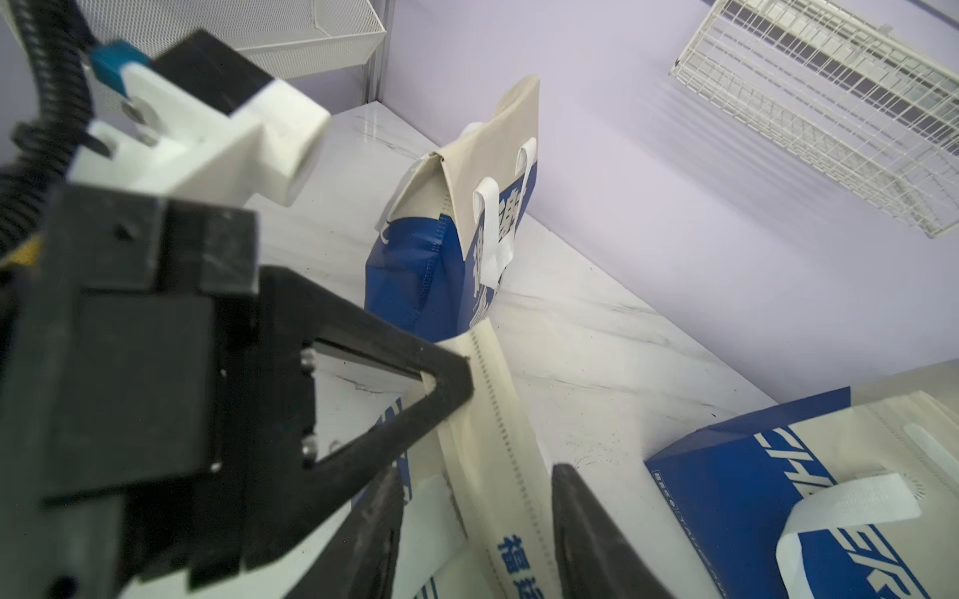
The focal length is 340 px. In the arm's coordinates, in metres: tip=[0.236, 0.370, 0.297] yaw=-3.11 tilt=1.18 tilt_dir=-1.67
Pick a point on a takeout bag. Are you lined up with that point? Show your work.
Takeout bag: at (493, 415)
Where the gripper would land if it went straight down: (437, 513)
Error right in the image ~ 0.012 m
Error up in the image ~ 0.027 m
Image right, in the arm's axes = (cos(yaw), sin(yaw)) = (cos(-3.11), sin(-3.11)) = (-1.000, -0.032)
Image up, in the arm's axes = (-sin(yaw), cos(yaw)) = (0.032, -1.000)
Move = error right * image right + error up * image up = 0.012 * (-1.000, -0.032) + 0.027 * (0.032, -1.000) = (-0.011, -0.027) m
New position = tip + move = (0.236, 0.370) + (-0.011, -0.027) = (0.225, 0.343) m
Distance to move = sqrt((-0.011)**2 + (-0.027)**2) = 0.029 m
Lined up (within 0.02 m)? 0.029 >= 0.02, so no
